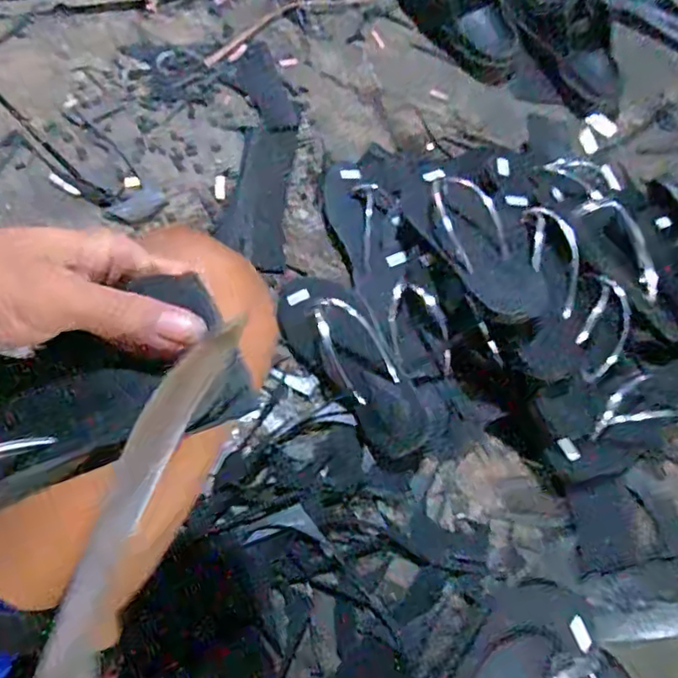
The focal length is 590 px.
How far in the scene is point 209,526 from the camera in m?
0.566

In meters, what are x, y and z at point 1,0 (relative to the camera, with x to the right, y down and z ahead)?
(-0.474, -0.470, 0.857)

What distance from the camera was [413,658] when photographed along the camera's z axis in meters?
0.541

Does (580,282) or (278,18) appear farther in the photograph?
(278,18)

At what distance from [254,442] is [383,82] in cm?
59.1

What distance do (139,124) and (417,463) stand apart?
0.570m

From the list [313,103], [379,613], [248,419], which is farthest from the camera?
[313,103]

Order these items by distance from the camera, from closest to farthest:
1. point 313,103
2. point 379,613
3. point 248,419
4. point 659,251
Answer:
point 379,613 < point 248,419 < point 659,251 < point 313,103

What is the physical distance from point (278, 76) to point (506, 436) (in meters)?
0.606

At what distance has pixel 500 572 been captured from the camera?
604 millimetres

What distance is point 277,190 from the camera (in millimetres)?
807

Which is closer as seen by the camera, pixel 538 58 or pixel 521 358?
pixel 521 358

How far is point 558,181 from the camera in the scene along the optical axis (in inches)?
29.05

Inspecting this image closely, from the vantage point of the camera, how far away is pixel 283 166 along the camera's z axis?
82.6cm

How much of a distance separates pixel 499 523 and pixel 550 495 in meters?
0.067

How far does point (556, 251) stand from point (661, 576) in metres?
0.360

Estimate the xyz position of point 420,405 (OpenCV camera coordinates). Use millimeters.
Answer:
(92, 78, 673)

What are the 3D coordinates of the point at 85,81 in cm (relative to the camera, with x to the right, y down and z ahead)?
(-34.5, -34.6, 82.4)

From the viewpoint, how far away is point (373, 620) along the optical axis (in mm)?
558

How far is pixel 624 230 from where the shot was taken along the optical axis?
734 millimetres

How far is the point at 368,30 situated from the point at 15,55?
509 mm

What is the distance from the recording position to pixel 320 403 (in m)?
0.670

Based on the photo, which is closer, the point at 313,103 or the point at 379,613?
the point at 379,613
